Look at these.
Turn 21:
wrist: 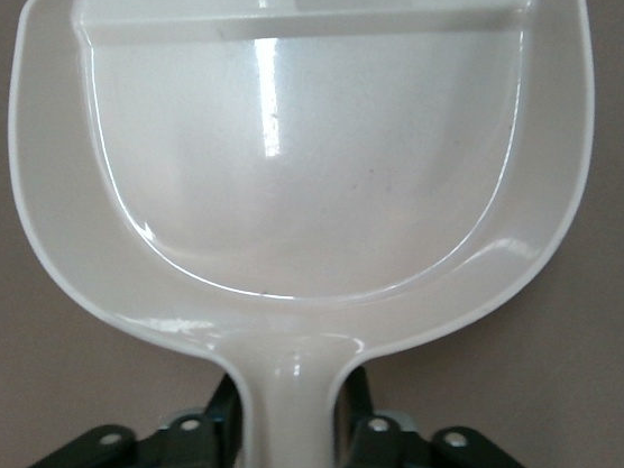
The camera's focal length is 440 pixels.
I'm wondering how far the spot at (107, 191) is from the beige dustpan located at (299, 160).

0.089 m

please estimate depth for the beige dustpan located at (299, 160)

0.202 m

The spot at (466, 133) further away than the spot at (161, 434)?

yes

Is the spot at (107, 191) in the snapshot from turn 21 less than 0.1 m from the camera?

no

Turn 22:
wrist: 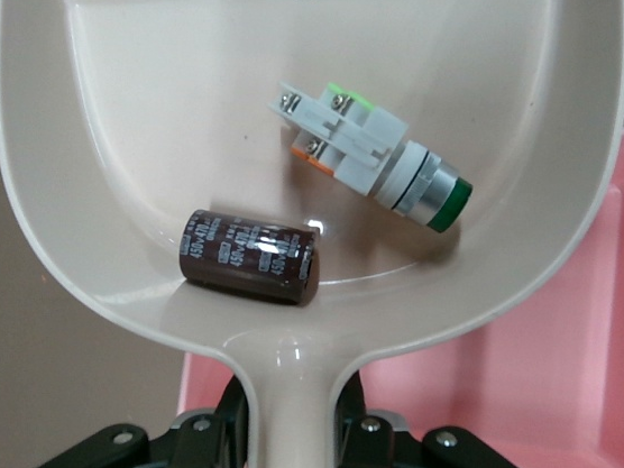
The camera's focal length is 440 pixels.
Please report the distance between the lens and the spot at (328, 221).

0.201 m

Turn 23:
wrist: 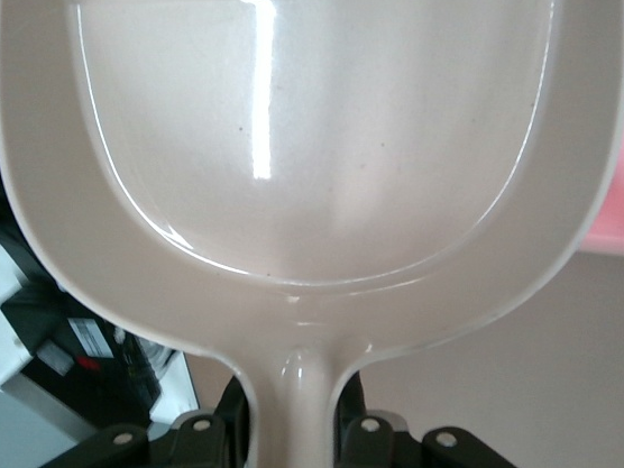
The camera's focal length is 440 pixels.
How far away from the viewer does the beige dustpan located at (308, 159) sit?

0.203 m

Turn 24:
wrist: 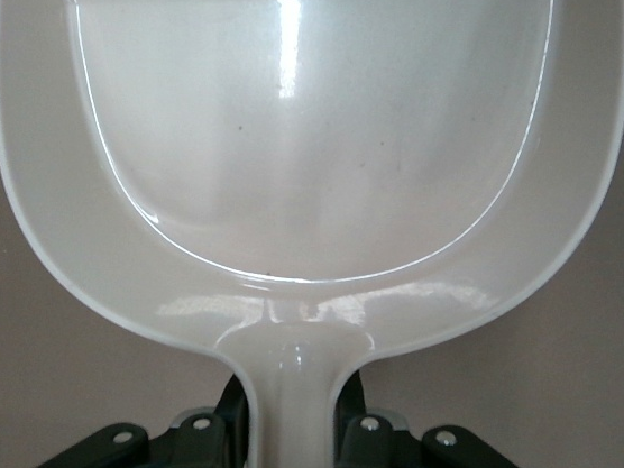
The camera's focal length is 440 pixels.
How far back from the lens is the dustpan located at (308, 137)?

0.208 m

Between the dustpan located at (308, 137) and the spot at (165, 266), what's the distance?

0.088 m

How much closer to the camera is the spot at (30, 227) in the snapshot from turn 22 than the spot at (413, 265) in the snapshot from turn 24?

0.044 m

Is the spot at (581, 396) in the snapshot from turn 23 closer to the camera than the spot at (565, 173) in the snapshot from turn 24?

no

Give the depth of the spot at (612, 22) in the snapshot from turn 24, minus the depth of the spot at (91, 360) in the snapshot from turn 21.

-0.044 m

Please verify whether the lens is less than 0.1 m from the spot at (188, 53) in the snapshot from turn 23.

no

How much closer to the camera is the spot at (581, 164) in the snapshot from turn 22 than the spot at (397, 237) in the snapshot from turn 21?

0.039 m

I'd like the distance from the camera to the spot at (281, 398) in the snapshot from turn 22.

0.132 m

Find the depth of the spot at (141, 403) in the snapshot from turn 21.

0.208 m

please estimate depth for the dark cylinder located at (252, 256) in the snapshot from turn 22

0.176 m

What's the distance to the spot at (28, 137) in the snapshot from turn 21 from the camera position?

0.174 m

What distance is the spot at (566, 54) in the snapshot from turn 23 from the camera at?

0.176 m

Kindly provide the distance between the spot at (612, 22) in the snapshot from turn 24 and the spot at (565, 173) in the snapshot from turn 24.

0.060 m

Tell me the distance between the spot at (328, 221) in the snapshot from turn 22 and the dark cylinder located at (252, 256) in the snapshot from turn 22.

0.043 m

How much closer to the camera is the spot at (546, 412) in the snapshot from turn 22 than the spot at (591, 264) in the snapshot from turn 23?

0.126 m

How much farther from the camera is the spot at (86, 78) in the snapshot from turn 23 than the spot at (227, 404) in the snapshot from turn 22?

0.069 m

